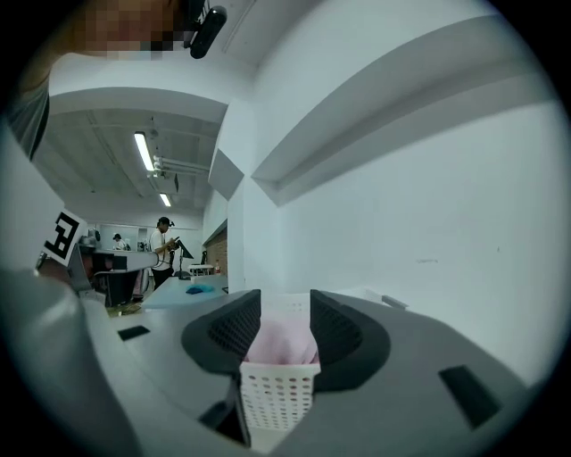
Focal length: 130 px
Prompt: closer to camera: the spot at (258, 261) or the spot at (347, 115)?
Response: the spot at (347, 115)

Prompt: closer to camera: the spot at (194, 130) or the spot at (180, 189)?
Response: the spot at (194, 130)

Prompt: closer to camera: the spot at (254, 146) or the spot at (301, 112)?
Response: the spot at (301, 112)

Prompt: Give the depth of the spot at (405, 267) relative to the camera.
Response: 25.4 cm

